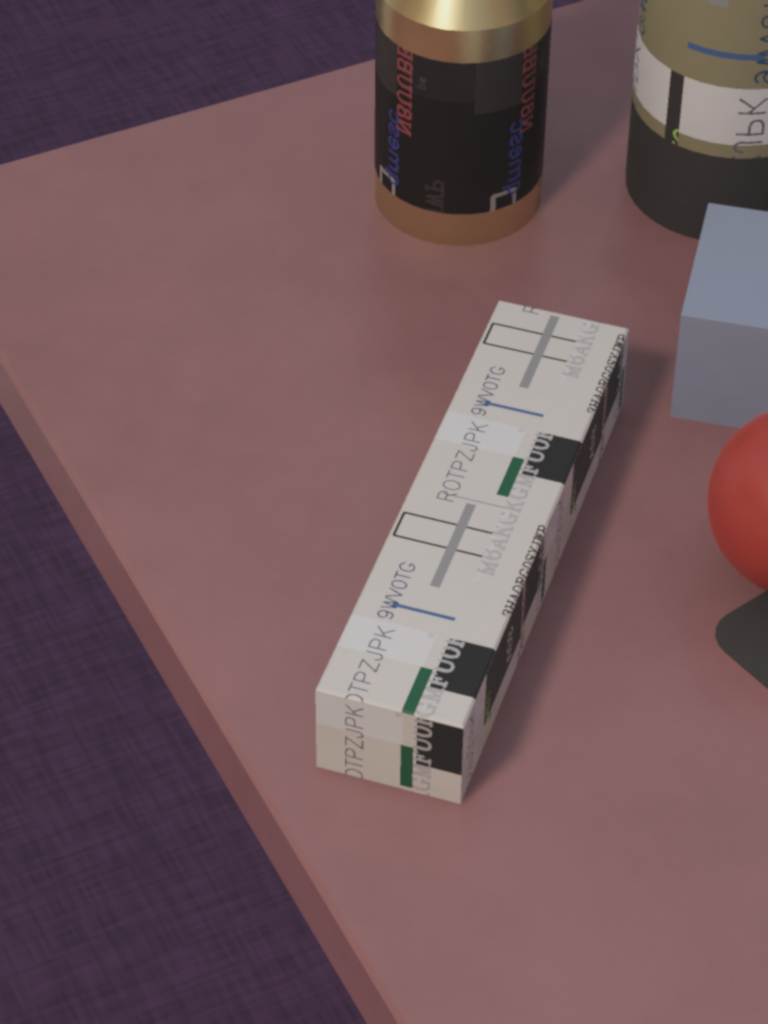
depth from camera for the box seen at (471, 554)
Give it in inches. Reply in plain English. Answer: About 35.2 in.
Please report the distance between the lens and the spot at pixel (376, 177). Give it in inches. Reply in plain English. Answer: It's about 42.3 in away.
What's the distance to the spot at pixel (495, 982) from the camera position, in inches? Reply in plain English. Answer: I'd say 32.3 in.
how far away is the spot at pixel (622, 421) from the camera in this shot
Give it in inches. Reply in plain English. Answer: Maybe 39.2 in.
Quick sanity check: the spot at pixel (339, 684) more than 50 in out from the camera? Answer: No.
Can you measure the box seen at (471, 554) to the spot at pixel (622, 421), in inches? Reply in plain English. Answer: That's roughly 4.9 in.
